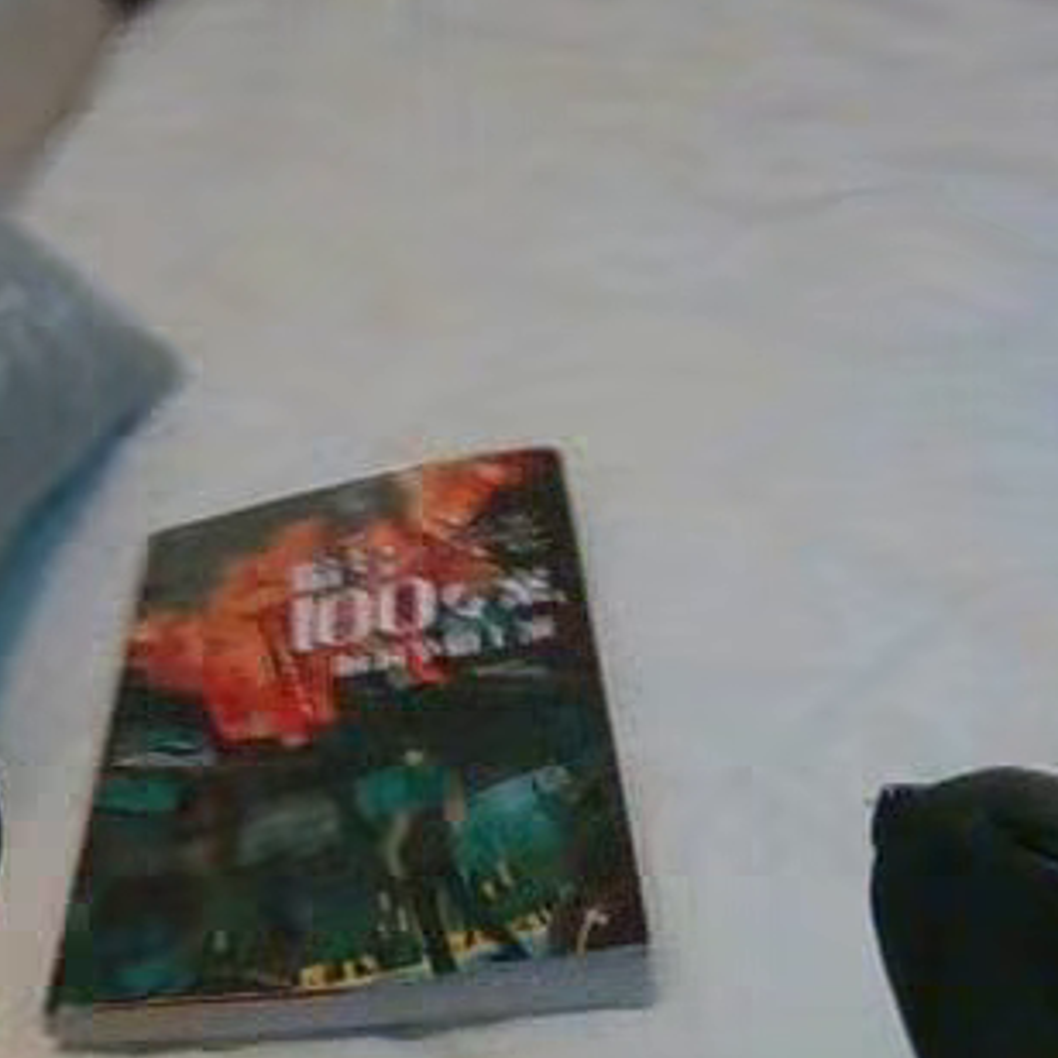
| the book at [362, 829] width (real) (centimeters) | 14.6 |
